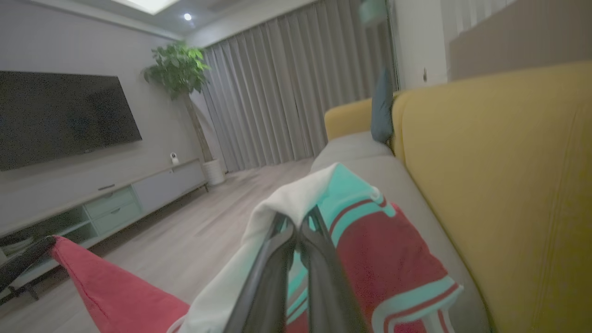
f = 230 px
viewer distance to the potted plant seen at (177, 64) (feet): 9.4
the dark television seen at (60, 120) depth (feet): 6.2
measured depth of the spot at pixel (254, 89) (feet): 11.8
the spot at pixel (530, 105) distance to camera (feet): 1.0
